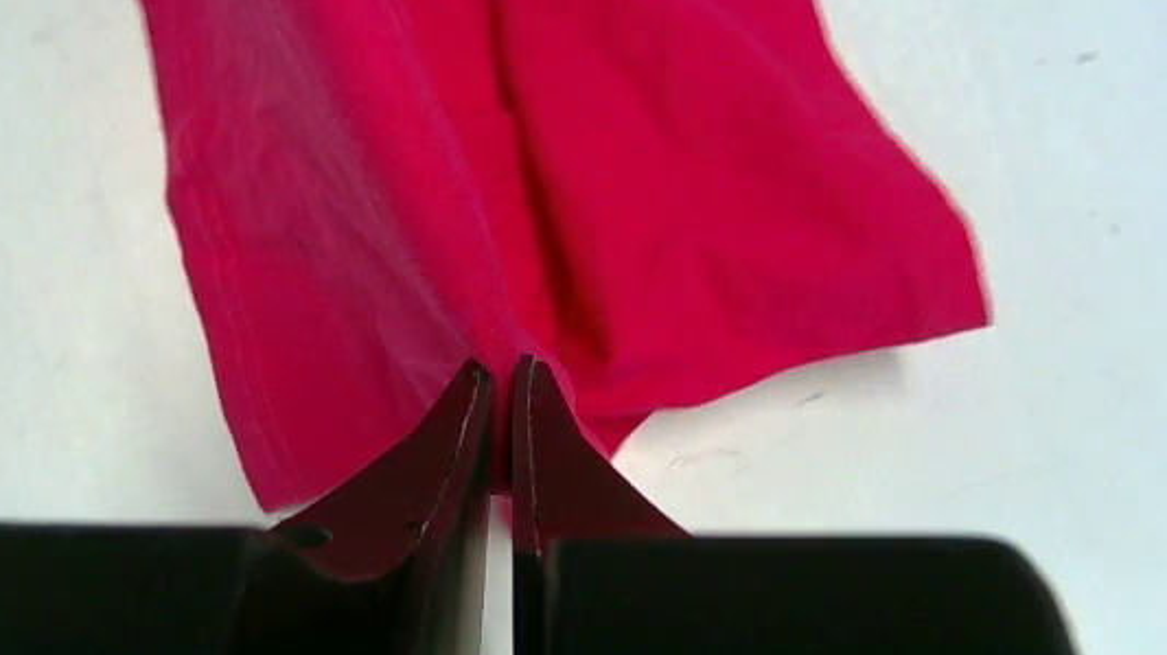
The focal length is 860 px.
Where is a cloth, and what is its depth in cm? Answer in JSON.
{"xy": [506, 95], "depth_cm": 26.9}
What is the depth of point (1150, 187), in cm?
31.0
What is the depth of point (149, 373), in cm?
25.8
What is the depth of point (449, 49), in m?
0.271
